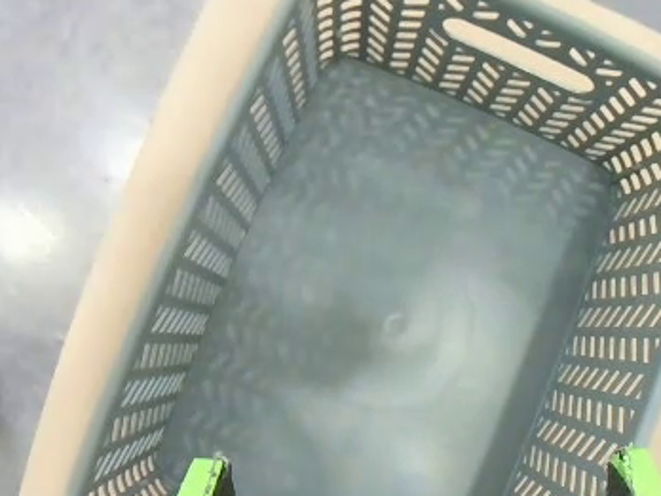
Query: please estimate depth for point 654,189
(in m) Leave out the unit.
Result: 0.357
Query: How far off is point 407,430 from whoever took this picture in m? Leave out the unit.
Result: 0.392
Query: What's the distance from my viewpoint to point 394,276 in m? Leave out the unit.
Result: 0.401
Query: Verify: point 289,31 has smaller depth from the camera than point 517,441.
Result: yep
